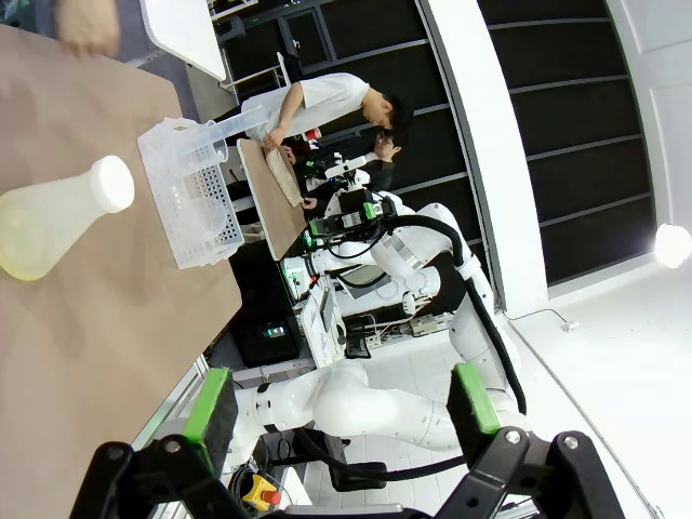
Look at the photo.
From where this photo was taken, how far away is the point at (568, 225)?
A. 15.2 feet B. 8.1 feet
A
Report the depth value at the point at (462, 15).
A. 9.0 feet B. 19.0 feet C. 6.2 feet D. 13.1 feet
D
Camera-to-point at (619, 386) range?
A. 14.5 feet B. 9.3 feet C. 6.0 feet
B
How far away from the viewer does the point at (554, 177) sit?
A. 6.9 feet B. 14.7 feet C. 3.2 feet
B
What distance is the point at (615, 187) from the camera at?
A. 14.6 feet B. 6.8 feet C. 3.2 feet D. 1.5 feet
A
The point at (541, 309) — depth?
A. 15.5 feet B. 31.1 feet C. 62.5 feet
A
